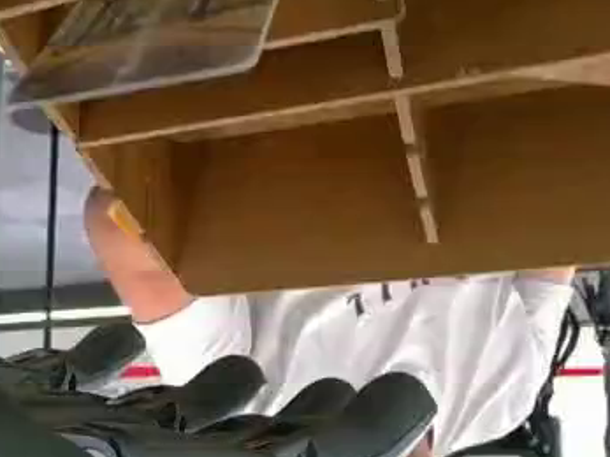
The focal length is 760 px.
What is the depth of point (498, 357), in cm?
89.8
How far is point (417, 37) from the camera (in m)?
0.204
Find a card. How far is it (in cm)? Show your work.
Location: (160, 27)
Edges: (25, 69), (277, 5)
Span in the image = √((277 - 25)² + (69 - 5)²) = 260 px
True span ≈ 5.6 cm
Depth = focal length · true span / span in the image = 760 · 5.6 / 260 = 16.4 cm
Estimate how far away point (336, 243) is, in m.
0.275
